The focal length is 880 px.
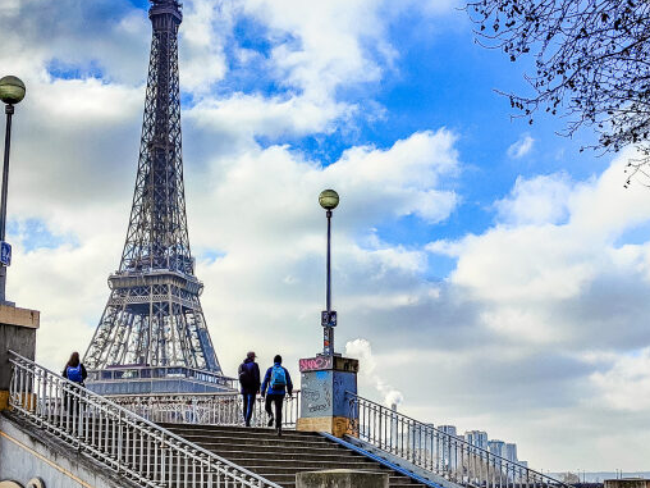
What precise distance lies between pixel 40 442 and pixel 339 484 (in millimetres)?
6673

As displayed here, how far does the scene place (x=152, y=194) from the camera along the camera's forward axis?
79.6 metres

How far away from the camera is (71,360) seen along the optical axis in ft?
55.1

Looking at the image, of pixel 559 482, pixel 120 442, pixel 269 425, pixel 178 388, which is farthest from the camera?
pixel 178 388

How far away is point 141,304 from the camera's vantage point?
74658mm

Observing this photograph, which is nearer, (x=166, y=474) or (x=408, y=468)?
(x=166, y=474)

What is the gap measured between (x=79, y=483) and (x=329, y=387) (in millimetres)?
7356

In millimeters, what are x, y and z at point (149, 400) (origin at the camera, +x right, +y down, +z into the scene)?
(-4385, 3907, 22321)

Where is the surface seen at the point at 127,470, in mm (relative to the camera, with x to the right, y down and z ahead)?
(-2743, 3155, 12445)

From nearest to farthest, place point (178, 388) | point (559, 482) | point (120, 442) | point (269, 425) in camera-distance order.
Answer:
point (120, 442), point (559, 482), point (269, 425), point (178, 388)

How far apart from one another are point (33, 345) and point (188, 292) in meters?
62.7

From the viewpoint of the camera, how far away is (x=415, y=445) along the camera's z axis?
18097 mm

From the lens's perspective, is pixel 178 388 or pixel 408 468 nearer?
pixel 408 468

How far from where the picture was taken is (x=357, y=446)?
18.3 metres

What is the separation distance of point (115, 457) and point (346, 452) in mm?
6141

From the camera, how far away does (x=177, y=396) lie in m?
22.4

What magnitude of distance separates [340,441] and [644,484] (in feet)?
20.6

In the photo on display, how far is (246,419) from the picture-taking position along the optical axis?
19262 mm

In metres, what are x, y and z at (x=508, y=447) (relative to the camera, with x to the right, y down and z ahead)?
(14.57, 16.16, 68.81)

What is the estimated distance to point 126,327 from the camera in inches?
2905

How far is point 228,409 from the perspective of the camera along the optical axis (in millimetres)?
22116

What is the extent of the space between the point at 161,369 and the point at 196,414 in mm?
49169

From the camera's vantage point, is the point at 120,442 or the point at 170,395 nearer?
the point at 120,442
